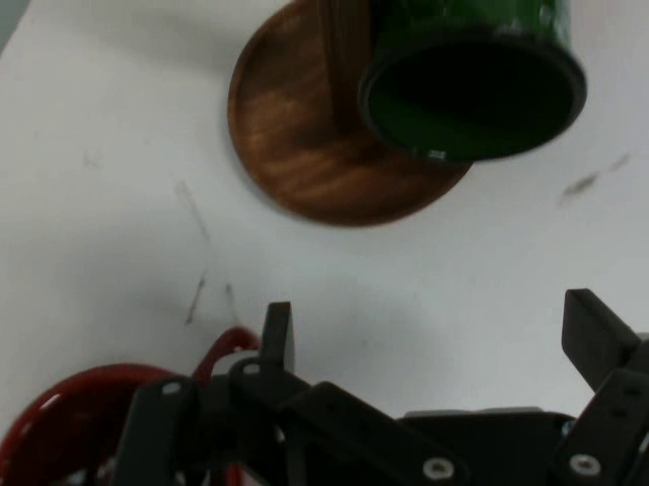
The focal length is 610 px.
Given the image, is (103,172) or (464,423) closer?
(464,423)

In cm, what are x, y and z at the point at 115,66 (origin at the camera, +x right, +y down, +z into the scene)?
(-11.6, -9.8, 34.2)

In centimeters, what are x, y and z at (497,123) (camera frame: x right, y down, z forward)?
(7.4, -5.2, 26.5)

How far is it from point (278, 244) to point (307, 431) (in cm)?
20.6

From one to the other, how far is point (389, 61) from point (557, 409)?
18.3 centimetres

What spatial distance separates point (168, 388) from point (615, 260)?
250mm

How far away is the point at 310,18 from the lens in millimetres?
317

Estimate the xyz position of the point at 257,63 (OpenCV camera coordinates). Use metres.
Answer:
(-0.034, -0.091, 0.312)

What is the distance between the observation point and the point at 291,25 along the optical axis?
1.032 ft

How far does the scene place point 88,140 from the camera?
13.07 inches

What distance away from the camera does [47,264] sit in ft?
1.038

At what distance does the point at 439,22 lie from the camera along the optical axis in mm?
202

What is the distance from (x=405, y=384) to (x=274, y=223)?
0.341ft

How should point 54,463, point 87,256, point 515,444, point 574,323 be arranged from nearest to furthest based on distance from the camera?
point 515,444, point 574,323, point 54,463, point 87,256

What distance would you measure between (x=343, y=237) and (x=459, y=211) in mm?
61

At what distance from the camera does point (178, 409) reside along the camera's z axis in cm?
11.9

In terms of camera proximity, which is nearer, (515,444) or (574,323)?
(515,444)

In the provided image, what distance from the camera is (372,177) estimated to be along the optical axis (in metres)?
0.304

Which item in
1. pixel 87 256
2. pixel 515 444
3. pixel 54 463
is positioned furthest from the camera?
pixel 87 256

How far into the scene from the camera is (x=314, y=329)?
30.4 cm

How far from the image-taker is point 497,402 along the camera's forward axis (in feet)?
0.958

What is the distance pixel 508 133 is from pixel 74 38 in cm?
24.4

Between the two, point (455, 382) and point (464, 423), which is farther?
point (455, 382)
